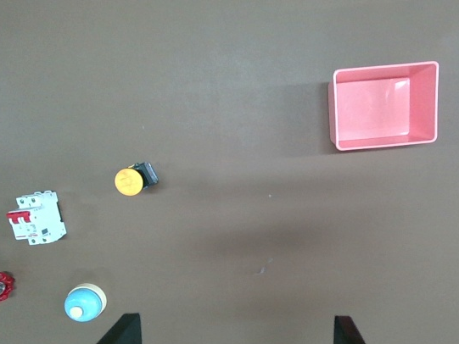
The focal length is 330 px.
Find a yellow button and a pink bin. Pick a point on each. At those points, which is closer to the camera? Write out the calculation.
Yellow button: at (131, 180), depth ~ 45.8 cm
Pink bin: at (384, 106), depth ~ 51.9 cm
Depths: 45.8 < 51.9
Closer to the camera: yellow button
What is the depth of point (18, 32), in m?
0.484
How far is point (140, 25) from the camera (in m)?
0.486
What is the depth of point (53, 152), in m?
0.524
